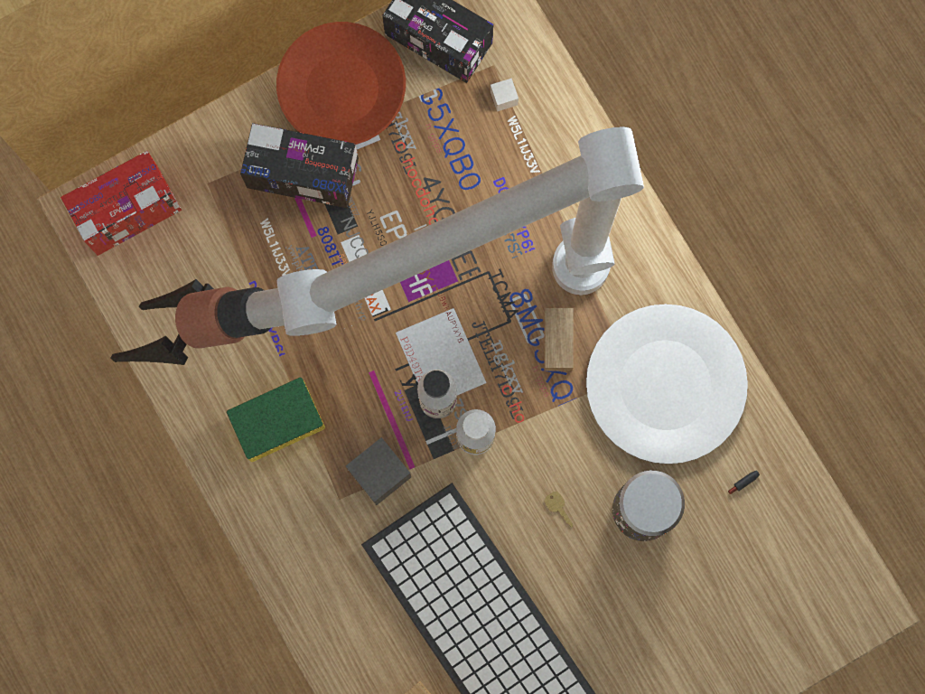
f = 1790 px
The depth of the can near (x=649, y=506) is 2.0 metres.
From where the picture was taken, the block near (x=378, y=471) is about 2.1 metres away.
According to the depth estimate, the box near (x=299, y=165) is 2.1 metres from the camera.
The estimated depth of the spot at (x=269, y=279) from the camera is 2.2 metres.
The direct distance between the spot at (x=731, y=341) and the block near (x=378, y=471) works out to 0.4 metres.
